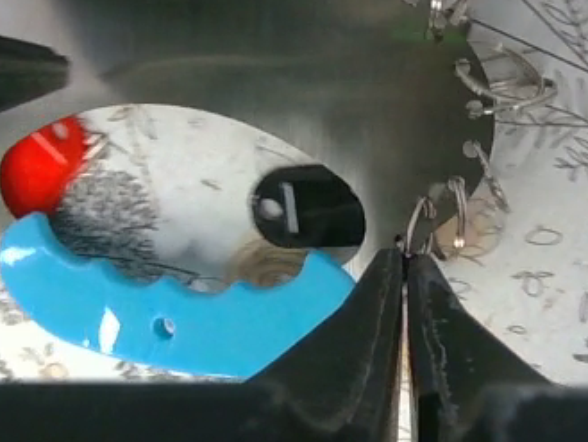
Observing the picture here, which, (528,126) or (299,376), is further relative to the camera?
(528,126)

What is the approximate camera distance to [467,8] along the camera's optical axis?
0.16 metres

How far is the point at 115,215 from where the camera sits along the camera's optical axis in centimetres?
21.9

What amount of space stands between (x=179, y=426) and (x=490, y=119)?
0.15 meters

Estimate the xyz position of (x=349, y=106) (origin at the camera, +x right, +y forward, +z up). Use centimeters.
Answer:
(1.4, 17.1, 2.8)

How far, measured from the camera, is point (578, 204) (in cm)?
16.7

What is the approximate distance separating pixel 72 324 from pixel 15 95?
0.217 ft

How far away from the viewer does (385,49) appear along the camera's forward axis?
16.5cm

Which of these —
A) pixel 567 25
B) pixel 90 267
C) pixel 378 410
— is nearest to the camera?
pixel 378 410

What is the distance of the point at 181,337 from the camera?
19.7 centimetres

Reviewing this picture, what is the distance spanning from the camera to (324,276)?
0.18 metres

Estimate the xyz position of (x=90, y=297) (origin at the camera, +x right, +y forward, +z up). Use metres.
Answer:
(-0.056, 0.208, -0.021)

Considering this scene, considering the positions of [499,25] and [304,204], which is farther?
[304,204]

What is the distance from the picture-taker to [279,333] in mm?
185

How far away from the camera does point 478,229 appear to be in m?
0.18

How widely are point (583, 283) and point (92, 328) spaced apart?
5.33 inches

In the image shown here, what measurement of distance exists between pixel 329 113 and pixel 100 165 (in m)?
0.08

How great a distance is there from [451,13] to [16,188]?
0.14m

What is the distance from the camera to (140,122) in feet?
0.68

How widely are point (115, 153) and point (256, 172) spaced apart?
1.73 inches

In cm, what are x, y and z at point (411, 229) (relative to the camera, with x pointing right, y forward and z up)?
(2.9, 16.9, -0.2)

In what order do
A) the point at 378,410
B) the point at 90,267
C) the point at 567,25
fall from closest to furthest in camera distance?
the point at 378,410 < the point at 567,25 < the point at 90,267

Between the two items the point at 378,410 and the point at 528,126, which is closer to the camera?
the point at 378,410
